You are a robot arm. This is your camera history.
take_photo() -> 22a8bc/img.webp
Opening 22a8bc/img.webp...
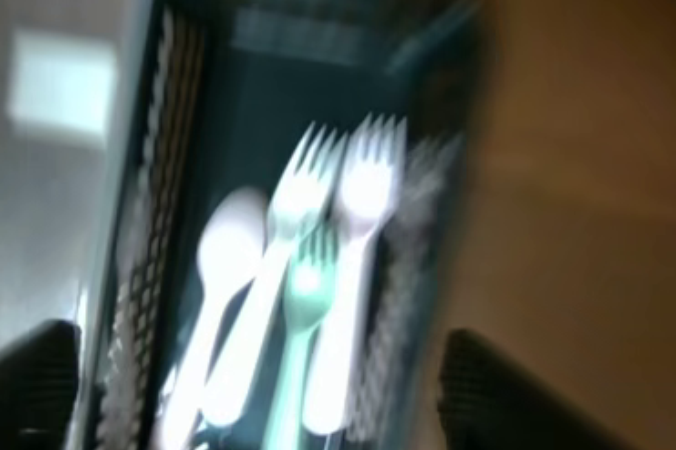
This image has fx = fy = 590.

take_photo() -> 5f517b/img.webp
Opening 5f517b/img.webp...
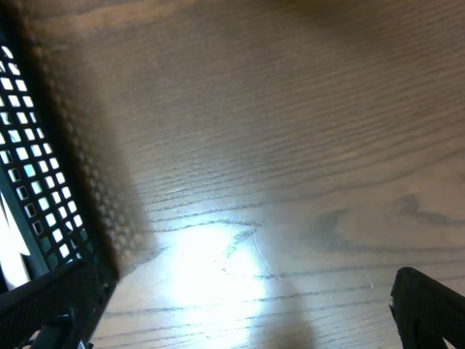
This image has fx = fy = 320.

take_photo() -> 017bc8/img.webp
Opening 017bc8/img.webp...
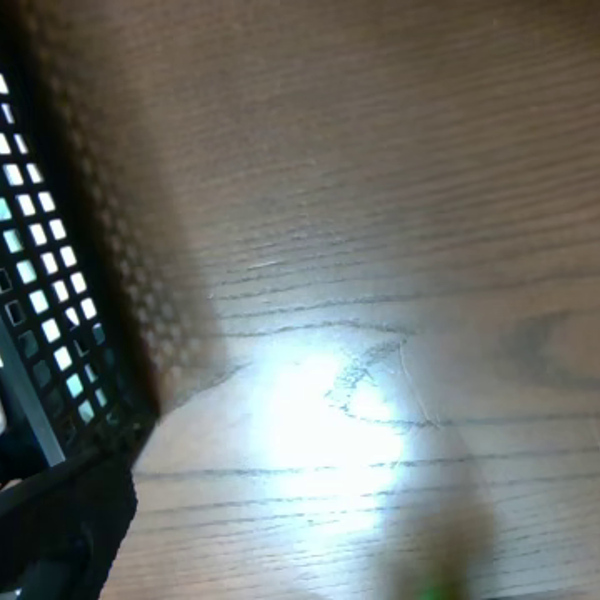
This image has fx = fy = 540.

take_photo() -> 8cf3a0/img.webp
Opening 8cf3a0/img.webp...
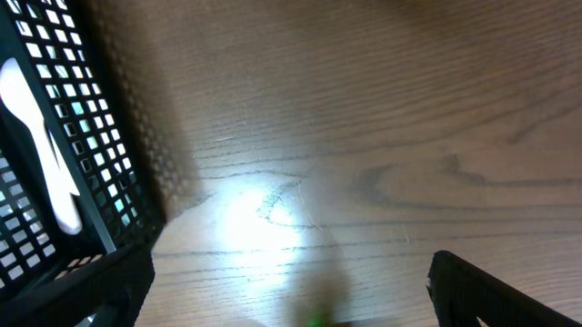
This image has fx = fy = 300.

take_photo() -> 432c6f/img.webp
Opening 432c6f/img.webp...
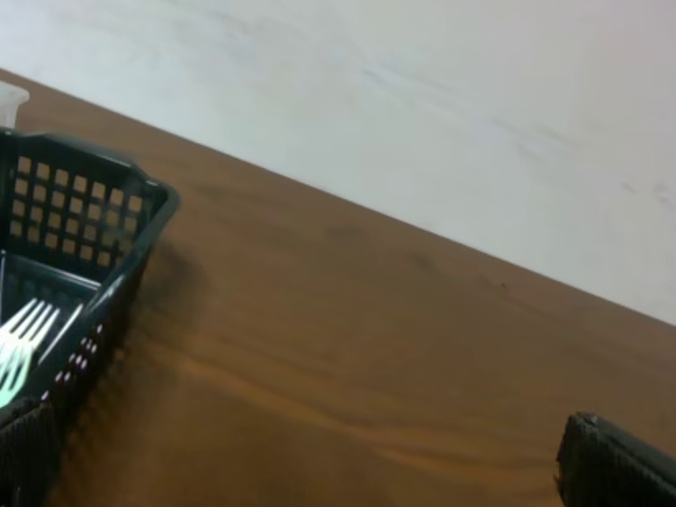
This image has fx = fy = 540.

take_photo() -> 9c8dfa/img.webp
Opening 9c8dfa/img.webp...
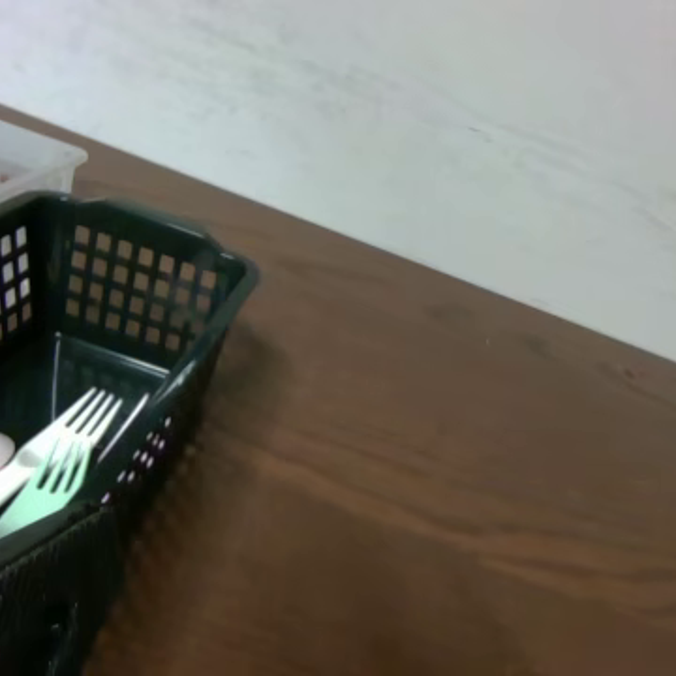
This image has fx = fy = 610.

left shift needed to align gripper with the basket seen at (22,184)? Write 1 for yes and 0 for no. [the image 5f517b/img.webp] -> 1
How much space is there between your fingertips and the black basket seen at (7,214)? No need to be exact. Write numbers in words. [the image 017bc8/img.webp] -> one hundred eighty-six millimetres
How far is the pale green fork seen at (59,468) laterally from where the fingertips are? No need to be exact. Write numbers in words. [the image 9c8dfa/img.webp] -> left by one hundred fifty-three millimetres
